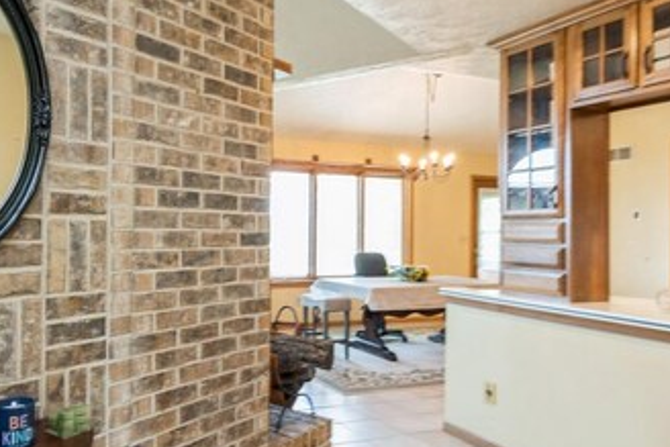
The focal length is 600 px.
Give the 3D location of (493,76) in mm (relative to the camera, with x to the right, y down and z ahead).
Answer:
(1131, -1090, 4866)

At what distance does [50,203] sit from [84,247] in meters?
0.17

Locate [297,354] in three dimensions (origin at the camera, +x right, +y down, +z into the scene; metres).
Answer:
(-0.19, 0.62, 2.80)

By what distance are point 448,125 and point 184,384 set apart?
6.85 m

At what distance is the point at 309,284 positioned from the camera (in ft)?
24.9

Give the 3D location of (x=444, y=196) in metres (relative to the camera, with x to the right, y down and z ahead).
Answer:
(1.46, -0.36, 8.95)

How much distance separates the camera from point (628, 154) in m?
7.17

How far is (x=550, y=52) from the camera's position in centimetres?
352

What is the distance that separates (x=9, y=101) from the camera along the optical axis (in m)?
1.37

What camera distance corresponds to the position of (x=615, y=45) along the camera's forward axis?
3186mm

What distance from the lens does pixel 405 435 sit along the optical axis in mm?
3835

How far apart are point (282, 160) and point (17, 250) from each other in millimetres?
6084

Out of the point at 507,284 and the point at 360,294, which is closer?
the point at 507,284

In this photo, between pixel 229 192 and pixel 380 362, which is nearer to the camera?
pixel 229 192

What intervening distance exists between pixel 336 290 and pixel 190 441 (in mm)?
4283

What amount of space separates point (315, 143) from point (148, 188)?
6064mm

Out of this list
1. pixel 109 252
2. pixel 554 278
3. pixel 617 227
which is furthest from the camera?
pixel 617 227

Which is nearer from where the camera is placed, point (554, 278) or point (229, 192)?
point (229, 192)

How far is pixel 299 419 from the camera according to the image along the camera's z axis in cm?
278

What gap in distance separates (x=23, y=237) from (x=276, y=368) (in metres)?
1.48

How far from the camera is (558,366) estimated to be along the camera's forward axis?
3227 millimetres

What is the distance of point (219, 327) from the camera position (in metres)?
2.10

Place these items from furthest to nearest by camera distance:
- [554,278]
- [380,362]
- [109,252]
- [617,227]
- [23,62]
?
[617,227], [380,362], [554,278], [109,252], [23,62]
